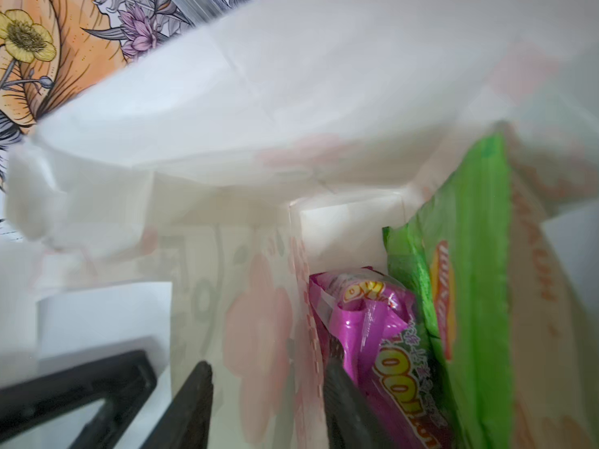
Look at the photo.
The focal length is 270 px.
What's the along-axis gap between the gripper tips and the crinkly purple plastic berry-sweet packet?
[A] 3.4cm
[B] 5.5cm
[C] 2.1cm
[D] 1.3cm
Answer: B
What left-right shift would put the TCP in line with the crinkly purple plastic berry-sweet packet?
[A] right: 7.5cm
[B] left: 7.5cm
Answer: A
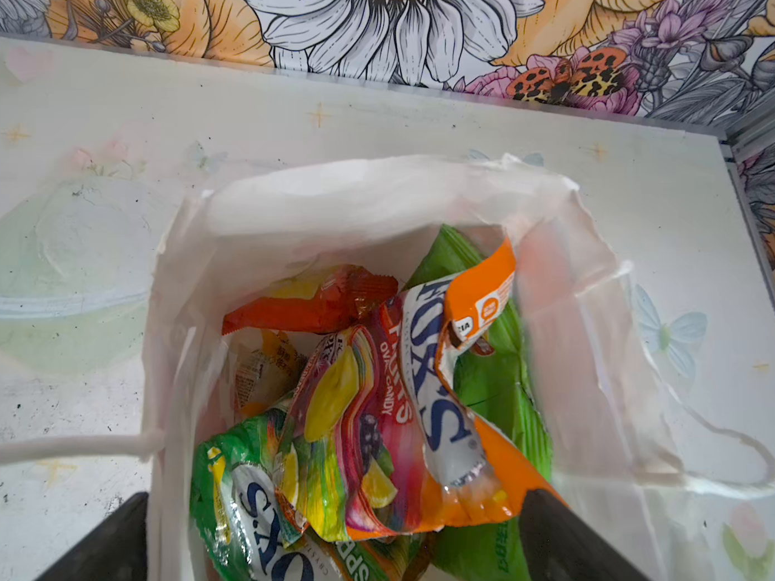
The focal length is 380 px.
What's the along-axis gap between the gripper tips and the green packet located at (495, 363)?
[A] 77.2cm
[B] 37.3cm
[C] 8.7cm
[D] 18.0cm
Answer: C
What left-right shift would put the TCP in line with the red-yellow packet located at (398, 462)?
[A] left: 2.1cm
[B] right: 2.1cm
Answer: B
